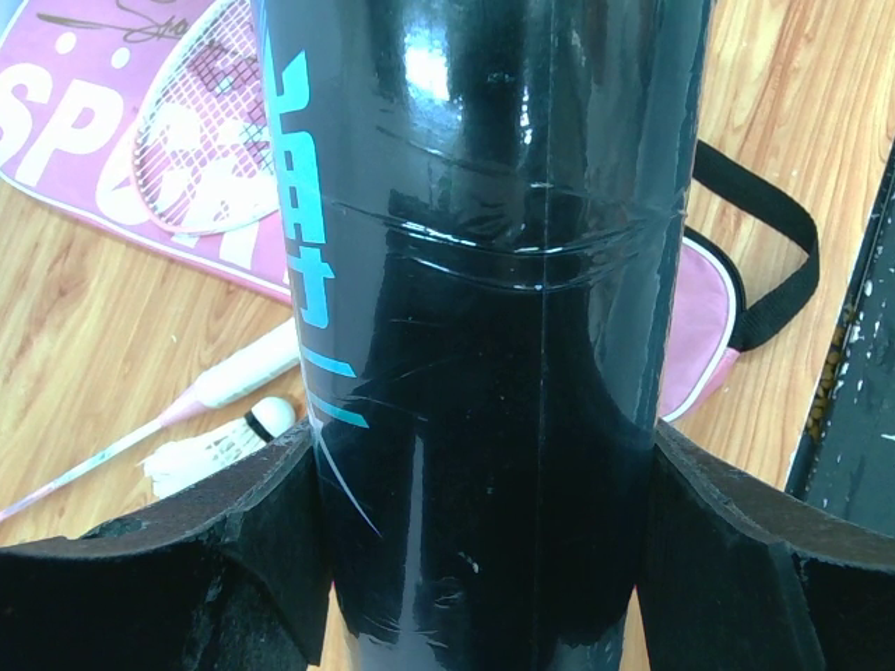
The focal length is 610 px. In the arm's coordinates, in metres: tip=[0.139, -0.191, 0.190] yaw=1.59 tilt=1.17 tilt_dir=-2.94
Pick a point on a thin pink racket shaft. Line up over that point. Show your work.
Thin pink racket shaft: at (90, 464)
Where the gripper would land: (489, 411)
Gap right in the picture: about -0.367 m
Gap up in the picture: about -0.008 m
Picture right, in the arm's axes = (cos(yaw), sin(yaw)) = (cos(1.59), sin(1.59)) = (-0.019, 1.000)
Picture up, in the arm's axes = (-sin(yaw), cos(yaw)) = (-1.000, -0.019)
Move = gap right * picture right + gap up * picture up = -0.367 * (-0.019, 1.000) + (-0.008) * (-1.000, -0.019) = (0.015, -0.367) m
Target = tip + move = (0.139, -0.191) + (0.015, -0.367) = (0.154, -0.558) m
Distance to move = sqrt(0.015^2 + (-0.367)^2) = 0.367 m
Lined up before the move (within 0.02 m)? 0.367 >= 0.02, so no
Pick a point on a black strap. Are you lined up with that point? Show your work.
Black strap: at (737, 185)
Where the gripper would land: (489, 411)
Gap right in the picture: about 0.066 m
Gap up in the picture: about 0.137 m
Picture right, in the arm's axes = (cos(yaw), sin(yaw)) = (cos(1.59), sin(1.59)) = (-0.019, 1.000)
Picture up, in the arm's axes = (-sin(yaw), cos(yaw)) = (-1.000, -0.019)
Move = gap right * picture right + gap up * picture up = 0.066 * (-0.019, 1.000) + 0.137 * (-1.000, -0.019) = (-0.138, 0.063) m
Target = tip + move = (0.139, -0.191) + (-0.138, 0.063) = (0.001, -0.128) m
Distance to move = sqrt((-0.138)^2 + 0.063^2) = 0.152 m
Lined up (within 0.02 m)? 0.152 >= 0.02, so no
